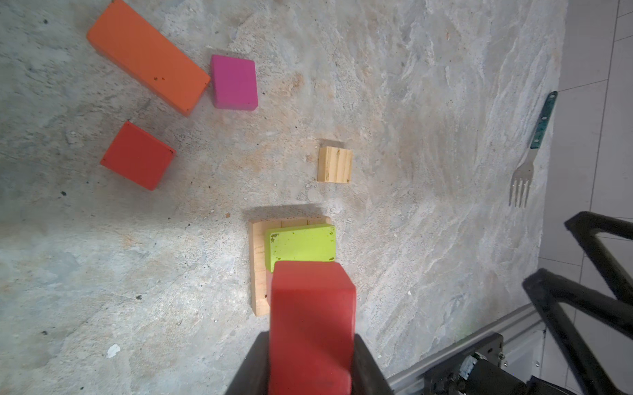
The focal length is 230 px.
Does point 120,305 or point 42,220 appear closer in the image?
point 42,220

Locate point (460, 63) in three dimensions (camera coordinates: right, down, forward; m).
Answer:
(0.189, -0.163, 0.324)

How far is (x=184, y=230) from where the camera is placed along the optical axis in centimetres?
16.8

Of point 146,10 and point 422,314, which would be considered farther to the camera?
point 422,314

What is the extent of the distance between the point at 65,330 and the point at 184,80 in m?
0.17

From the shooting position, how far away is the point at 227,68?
0.17 m

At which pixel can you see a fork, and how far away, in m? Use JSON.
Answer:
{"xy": [527, 163], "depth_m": 0.415}

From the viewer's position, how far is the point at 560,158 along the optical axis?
1.614 feet

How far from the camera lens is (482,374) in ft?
1.12

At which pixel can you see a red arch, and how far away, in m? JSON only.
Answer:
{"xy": [312, 305], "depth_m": 0.075}

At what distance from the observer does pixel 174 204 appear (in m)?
0.16

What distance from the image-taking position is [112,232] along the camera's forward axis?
0.15 m

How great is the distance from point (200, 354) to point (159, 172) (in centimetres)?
14.0

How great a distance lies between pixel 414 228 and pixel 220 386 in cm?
26.4

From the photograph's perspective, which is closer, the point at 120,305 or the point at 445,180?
the point at 120,305

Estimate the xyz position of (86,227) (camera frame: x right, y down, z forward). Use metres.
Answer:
(-0.149, 0.018, 0.139)

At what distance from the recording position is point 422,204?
304 millimetres

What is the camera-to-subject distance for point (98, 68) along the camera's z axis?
142 mm

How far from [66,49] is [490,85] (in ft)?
1.54
